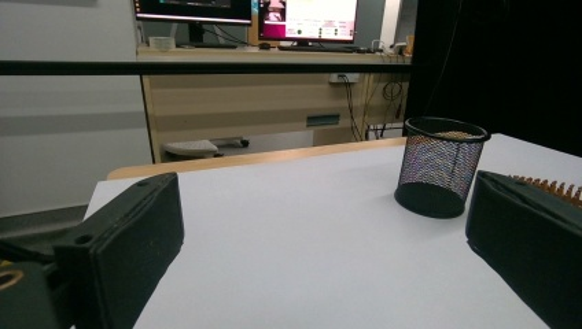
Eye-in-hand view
Q: Check whether the distance from the camera to the cup at x=439, y=166 is below 20 centimetres. True or false?
A: false
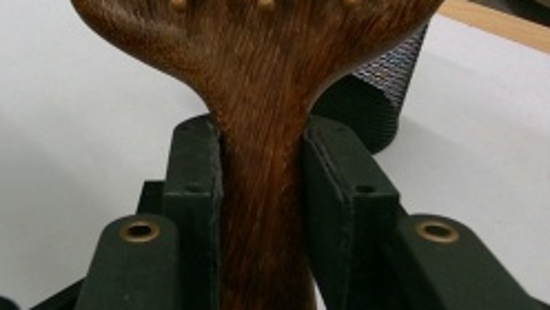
Q: Check whether the distance from the camera to the spot at x=278, y=271 is below 20 centimetres. True or false?
A: true
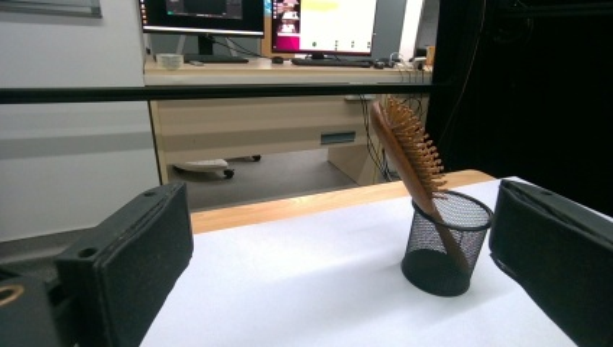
Q: Check whether the distance from the camera to the brown wooden hairbrush at x=409, y=145 is below 10 centimetres. True or false?
A: false
